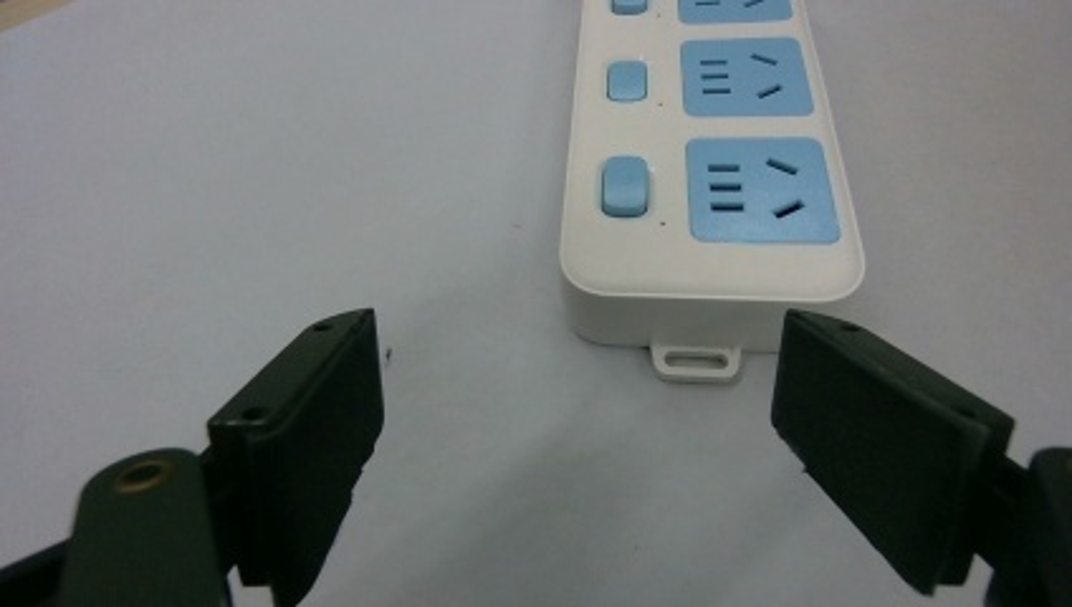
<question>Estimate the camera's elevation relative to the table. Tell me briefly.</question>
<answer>The camera is at 5 inches.</answer>
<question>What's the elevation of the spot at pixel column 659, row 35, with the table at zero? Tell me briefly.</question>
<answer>It's 1 inch up.</answer>
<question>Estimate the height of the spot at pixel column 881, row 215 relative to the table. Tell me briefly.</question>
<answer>Its height is 0 inches.</answer>
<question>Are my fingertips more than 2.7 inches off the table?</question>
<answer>No</answer>
